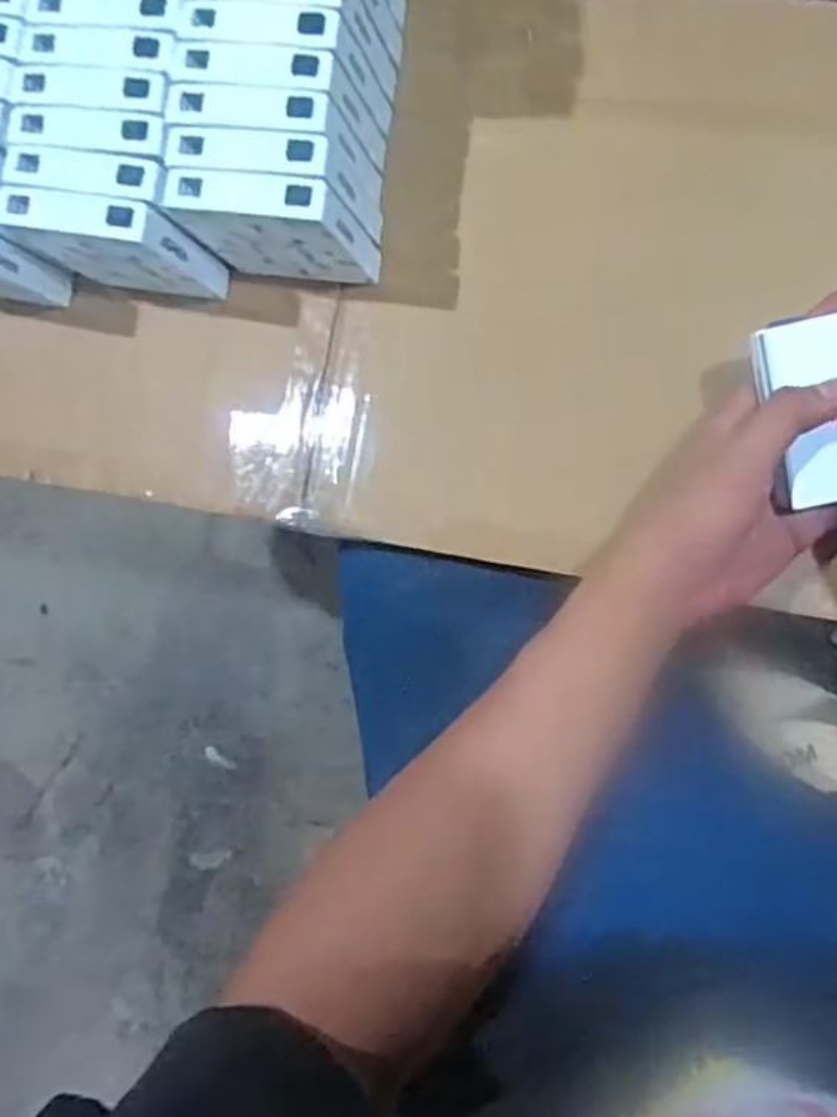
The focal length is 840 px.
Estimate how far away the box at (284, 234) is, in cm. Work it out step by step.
Opposite edges: (166, 212), (365, 231)
Real size ≈ 10.8 cm
Apparent size = sqrt((365 - 166)^2 + (231 - 212)^2) = 200 px
Distance from the camera = focal length * real size / apparent size = 840 * 10.8 / 200 = 45.4 cm
